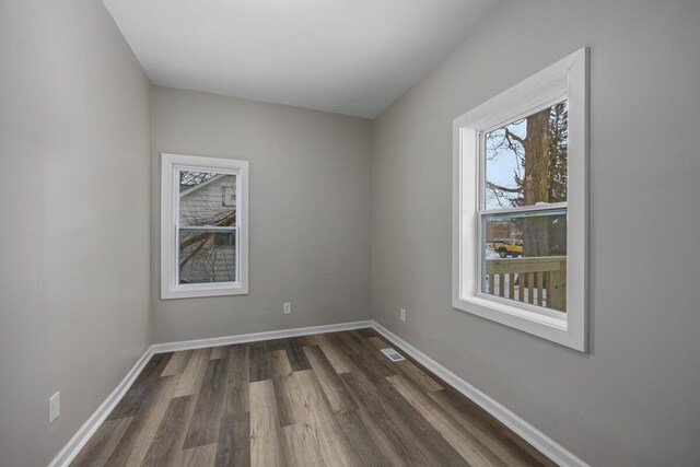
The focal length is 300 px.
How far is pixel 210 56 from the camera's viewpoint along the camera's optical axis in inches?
102

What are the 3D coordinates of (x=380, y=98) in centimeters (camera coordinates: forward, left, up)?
(336, -34, 152)

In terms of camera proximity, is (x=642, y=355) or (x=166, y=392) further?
(x=166, y=392)

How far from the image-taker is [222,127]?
3254mm

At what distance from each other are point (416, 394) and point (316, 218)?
7.19 ft

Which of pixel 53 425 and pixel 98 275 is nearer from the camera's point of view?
pixel 53 425

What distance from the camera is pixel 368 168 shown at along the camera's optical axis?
3.92 m

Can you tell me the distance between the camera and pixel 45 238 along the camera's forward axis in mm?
1426

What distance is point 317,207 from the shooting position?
3672 millimetres

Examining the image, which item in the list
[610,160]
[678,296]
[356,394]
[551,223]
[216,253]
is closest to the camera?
[678,296]

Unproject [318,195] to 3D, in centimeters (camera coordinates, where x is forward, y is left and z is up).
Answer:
(367, 38, 47)

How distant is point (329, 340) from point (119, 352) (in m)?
1.92

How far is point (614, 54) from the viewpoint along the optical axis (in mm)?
1369

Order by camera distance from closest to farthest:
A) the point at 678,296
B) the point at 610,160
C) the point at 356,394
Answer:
the point at 678,296 < the point at 610,160 < the point at 356,394

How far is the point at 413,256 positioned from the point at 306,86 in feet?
6.82

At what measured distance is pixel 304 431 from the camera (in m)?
1.85

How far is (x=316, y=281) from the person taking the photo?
12.0 ft

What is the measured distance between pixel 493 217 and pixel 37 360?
2759 millimetres

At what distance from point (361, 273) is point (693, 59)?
321cm

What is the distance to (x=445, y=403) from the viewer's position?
2150 millimetres

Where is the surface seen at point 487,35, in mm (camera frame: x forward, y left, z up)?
(2094, -965, 1392)

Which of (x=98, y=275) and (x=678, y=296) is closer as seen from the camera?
(x=678, y=296)

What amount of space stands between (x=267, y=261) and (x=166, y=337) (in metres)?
1.25
